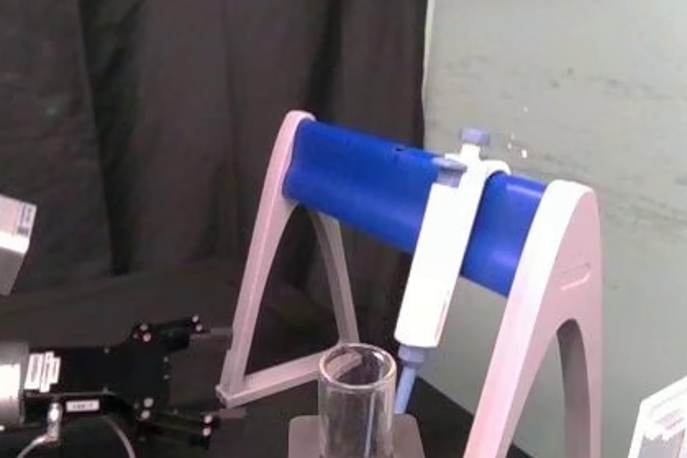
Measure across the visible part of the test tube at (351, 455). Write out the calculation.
Real span ≈ 1.5 cm
Edges: (319, 455), (391, 457)
Span in pixels = sqrt((391 - 319)^2 + (457 - 455)^2) = 72 px
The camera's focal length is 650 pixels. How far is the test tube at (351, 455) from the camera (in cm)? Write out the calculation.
Distance = focal length * real span / span in pixels = 650 * 1.5 / 72 = 13.5 cm
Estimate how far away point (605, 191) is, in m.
0.789
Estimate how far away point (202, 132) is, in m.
0.915
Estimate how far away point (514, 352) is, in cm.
36.9
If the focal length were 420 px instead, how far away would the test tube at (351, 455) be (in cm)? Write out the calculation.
Distance = focal length * real span / span in pixels = 420 * 1.5 / 72 = 8.8 cm
